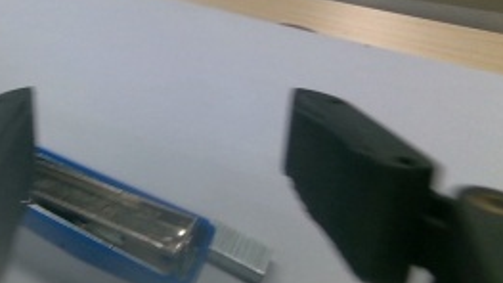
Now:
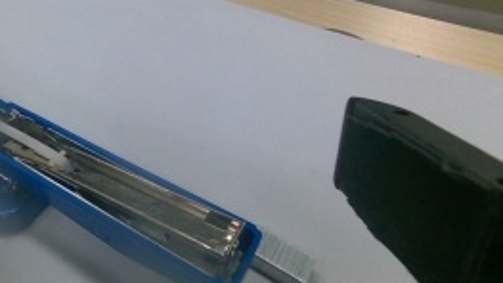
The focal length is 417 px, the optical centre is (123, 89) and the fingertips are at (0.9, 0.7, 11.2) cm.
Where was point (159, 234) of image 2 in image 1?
[113, 236]
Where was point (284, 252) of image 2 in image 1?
[242, 245]
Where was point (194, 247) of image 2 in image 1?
[146, 247]
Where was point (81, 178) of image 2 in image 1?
[33, 186]
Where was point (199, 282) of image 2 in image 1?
[154, 281]
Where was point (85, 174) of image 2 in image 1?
[37, 181]
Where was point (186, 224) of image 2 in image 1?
[139, 224]
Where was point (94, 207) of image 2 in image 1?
[47, 214]
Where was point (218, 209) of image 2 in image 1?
[173, 207]
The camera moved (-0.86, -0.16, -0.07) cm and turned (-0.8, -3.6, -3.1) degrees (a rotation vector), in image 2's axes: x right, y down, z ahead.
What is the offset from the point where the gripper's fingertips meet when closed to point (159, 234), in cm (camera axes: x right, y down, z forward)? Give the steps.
Match in image 1: (113, 236)
Lens distortion: small
With the camera's turn undone = (113, 236) rotated by (0.8, 3.6, 3.1) degrees = (131, 229)
Shift in x = 131 − 159 = -28 px
Pixels from centre = 131 − 123 = 8 px
Depth = (focal length × move right − pixels from centre × move ahead) ÷ shift = (417 × (-0.86) − 8 × (-0.07)) ÷ (-28) = (-358.62 − (-0.56)) ÷ (-28) = -358.06 ÷ (-28) = 12.8 cm
Right of the camera = (x − centre x) × depth ÷ focal length = (159 − 123) × 12.8 ÷ 417 = 1.1 cm
Down from the camera = (y − centre y) × depth ÷ focal length = (234 − 89) × 12.8 ÷ 417 = 4.5 cm
Offset = (right, down, depth) − fingertips = (1.1, 4.5, 12.8) − (0.9, 0.7, 11.2) = (0.2, 3.8, 1.6) cm
Between the fingers? no
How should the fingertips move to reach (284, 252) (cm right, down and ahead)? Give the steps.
Match in image 1: (242, 245)
Lens distortion: small
With the camera's turn undone = (242, 245) rotated by (0.8, 3.6, 3.1) degrees = (261, 248)
Shift in x = 261 − 284 = -23 px
Pixels from centre = 261 − 123 = 138 px
Depth = (focal length × move right − pixels from centre × move ahead) ÷ shift = (417 × (-0.86) − 138 × (-0.07)) ÷ (-23) = (-358.62 − (-9.66)) ÷ (-23) = -348.96 ÷ (-23) = 15.2 cm
Right of the camera = (x − centre x) × depth ÷ focal length = (284 − 123) × 15.2 ÷ 417 = 5.9 cm
Down from the camera = (y − centre y) × depth ÷ focal length = (252 − 89) × 15.2 ÷ 417 = 5.9 cm
Offset = (right, down, depth) − fingertips = (5.9, 5.9, 15.2) − (0.9, 0.7, 11.2) = (5.0, 5.2, 4.0) cm
Between the fingers? no
